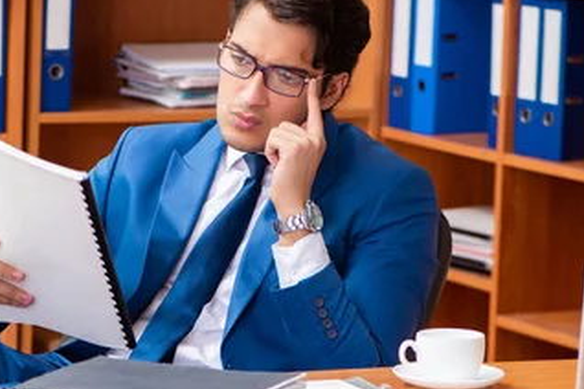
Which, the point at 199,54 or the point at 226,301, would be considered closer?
the point at 226,301

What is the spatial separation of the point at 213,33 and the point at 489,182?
765 mm

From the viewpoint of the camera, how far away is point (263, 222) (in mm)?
4081

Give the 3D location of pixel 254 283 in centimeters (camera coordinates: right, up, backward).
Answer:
(-5, -13, -399)

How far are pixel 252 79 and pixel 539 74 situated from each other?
198cm

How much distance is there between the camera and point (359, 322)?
3841mm

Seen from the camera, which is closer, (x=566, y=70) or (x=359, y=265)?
(x=359, y=265)

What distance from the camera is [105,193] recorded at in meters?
4.34

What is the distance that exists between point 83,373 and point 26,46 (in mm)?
2777

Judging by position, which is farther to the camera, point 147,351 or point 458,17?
point 458,17

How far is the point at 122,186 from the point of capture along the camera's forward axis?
4318 mm

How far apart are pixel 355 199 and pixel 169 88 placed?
6.99 ft

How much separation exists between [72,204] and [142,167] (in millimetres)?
721

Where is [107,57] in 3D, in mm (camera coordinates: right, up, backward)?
(-439, 325, -6534)

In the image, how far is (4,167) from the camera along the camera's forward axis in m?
3.68

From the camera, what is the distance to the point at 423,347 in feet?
11.5

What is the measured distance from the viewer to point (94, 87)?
21.4 ft

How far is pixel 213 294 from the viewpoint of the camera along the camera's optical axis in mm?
4121

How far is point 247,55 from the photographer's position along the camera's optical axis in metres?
4.04

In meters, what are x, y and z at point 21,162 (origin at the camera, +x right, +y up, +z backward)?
(-0.36, 0.04, -3.62)

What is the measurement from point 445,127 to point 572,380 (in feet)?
9.13
